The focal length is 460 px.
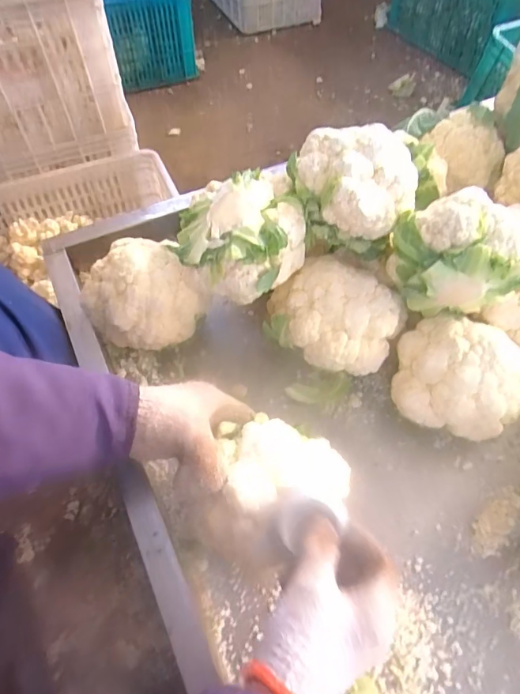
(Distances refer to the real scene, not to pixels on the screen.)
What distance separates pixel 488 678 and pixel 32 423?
472mm

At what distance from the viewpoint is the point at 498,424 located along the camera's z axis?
0.508 metres

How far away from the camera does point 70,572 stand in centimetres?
77.3

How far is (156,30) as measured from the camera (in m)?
1.428

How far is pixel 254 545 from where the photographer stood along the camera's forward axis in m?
0.390

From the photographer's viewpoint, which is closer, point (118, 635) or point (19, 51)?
point (118, 635)

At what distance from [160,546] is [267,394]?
0.751 ft

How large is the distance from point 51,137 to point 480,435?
943 mm

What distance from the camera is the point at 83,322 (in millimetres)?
560

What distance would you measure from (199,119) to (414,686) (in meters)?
1.514

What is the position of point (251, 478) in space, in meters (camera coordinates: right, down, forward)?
(-0.007, 0.112, 0.392)

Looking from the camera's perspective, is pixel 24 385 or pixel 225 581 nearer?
pixel 24 385

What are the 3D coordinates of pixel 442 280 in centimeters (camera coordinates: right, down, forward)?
(19.2, -6.9, 48.5)

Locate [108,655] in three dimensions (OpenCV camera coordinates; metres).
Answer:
(-0.230, 0.469, 0.703)

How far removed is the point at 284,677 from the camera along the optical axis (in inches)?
11.67

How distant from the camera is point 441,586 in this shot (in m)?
0.477

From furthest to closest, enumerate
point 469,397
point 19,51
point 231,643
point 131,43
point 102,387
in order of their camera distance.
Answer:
1. point 131,43
2. point 19,51
3. point 469,397
4. point 231,643
5. point 102,387

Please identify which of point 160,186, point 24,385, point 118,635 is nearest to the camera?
point 24,385

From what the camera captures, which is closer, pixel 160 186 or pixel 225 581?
pixel 225 581

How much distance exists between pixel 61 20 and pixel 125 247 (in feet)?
1.569

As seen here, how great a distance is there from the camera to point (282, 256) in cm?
50.8

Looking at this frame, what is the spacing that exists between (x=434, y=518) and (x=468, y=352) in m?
0.188

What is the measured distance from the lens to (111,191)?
974 millimetres
